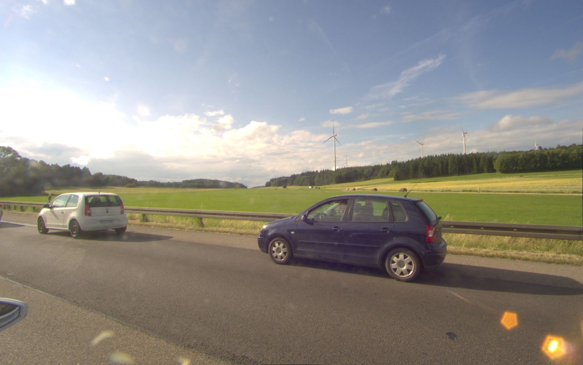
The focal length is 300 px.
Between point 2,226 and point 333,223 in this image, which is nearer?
point 333,223

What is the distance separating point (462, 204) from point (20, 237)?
56053 millimetres

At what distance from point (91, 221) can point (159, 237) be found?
2163mm

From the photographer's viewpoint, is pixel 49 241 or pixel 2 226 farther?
pixel 2 226

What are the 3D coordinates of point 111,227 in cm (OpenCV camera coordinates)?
(-613, 129, 1016)

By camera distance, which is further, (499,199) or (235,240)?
(499,199)

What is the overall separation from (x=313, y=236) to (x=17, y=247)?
26.4 feet

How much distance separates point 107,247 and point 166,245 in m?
1.50

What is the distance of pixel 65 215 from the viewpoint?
10.1 meters

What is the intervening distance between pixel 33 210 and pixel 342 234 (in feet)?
79.7

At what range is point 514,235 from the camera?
705 centimetres

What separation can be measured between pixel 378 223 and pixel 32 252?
824 centimetres

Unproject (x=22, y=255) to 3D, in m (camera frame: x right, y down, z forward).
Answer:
(-6.31, 1.51, 6.98)

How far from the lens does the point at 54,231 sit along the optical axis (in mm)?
11336

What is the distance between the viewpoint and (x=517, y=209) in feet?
126

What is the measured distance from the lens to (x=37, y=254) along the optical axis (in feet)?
23.1

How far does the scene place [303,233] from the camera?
5.93 m

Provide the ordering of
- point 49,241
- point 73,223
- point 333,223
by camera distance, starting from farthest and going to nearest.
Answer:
1. point 73,223
2. point 49,241
3. point 333,223

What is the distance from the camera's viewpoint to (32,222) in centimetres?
1446

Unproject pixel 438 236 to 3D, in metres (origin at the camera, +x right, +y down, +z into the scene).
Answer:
(2.41, 0.76, 4.90)

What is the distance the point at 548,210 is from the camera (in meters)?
36.4

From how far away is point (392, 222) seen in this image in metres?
5.72

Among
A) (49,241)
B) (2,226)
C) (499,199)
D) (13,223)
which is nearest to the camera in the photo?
(49,241)
